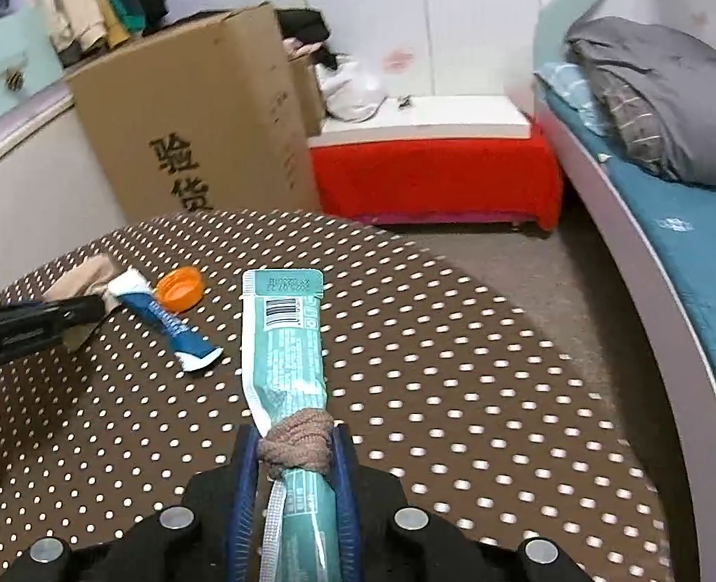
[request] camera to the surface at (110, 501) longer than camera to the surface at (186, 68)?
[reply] No.
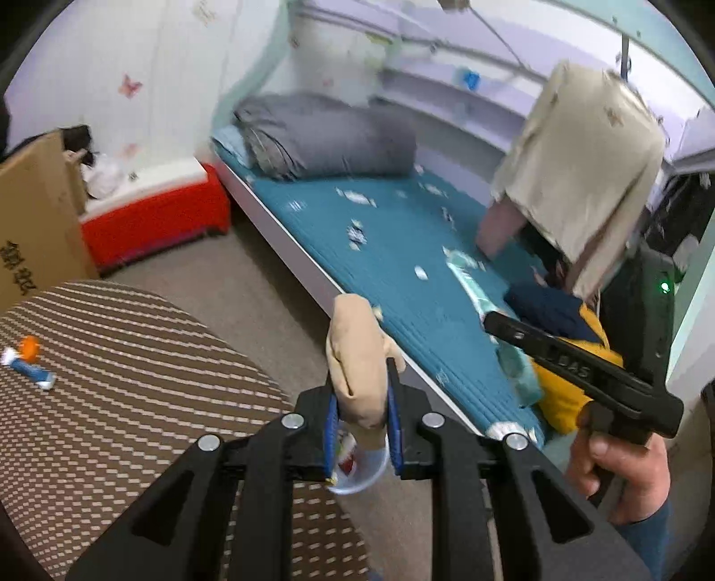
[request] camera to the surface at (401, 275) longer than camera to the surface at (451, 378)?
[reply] Yes.
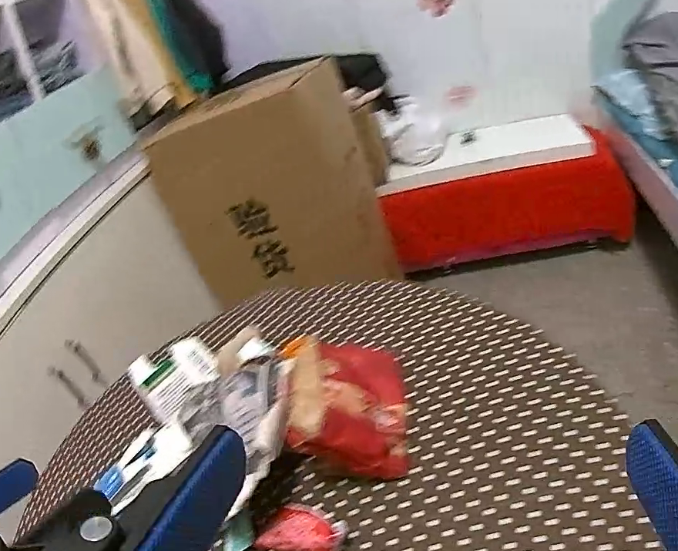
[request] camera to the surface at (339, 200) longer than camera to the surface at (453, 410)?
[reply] Yes.
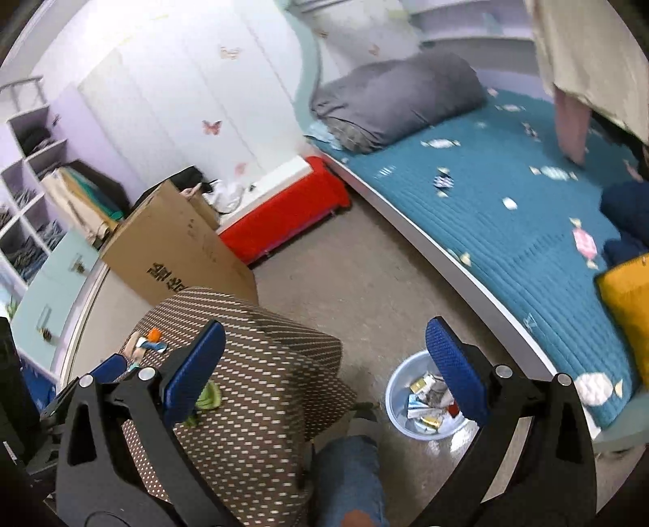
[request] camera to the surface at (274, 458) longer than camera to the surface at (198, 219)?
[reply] No.
